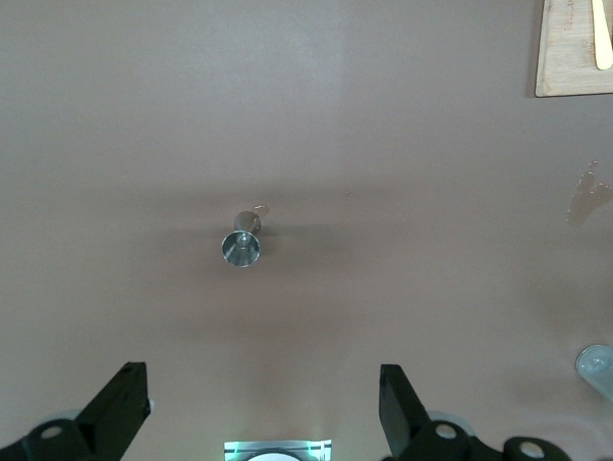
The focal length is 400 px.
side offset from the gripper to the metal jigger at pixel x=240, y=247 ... left by 5.3 centimeters
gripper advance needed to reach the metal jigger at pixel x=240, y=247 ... 33.7 centimeters
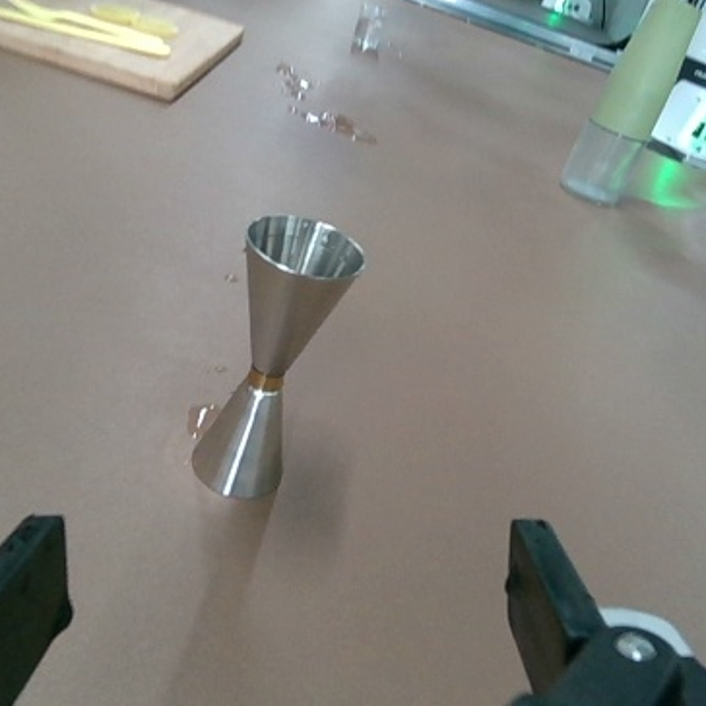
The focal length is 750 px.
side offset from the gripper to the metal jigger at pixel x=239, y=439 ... left by 3.2 centimeters
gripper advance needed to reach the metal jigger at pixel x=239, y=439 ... 15.3 centimeters
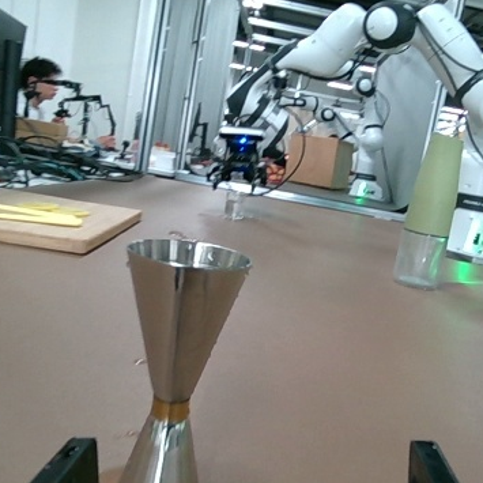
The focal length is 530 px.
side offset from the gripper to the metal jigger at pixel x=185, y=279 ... left by 2.5 centimeters
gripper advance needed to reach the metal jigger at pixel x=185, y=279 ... 2.0 centimeters
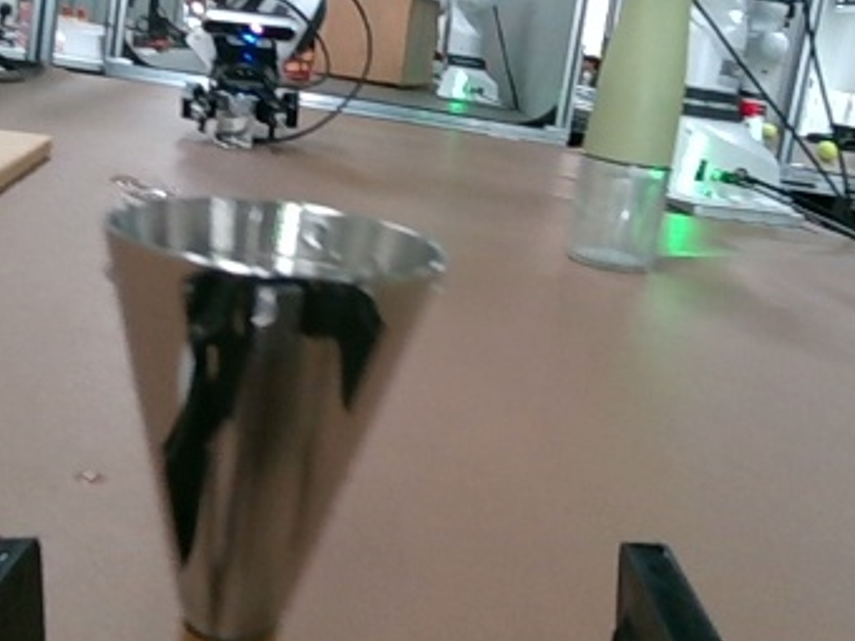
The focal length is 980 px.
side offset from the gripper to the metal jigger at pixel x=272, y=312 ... left by 0.4 centimeters
